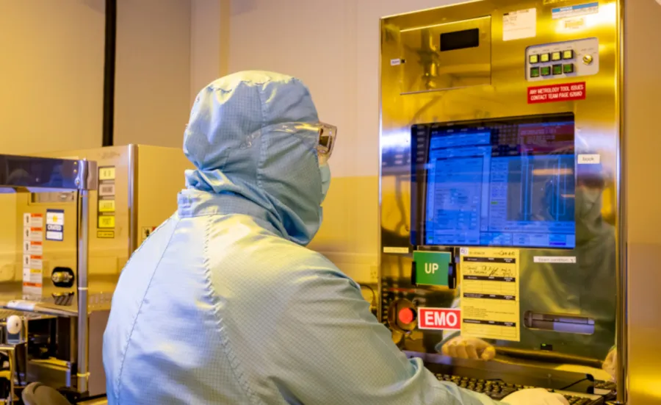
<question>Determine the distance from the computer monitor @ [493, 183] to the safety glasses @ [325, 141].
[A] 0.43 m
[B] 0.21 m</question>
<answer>A</answer>
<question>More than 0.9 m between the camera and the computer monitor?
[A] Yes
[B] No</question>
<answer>A</answer>
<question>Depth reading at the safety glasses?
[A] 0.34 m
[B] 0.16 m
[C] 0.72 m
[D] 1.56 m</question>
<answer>D</answer>
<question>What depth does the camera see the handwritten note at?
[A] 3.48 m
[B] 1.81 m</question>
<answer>B</answer>
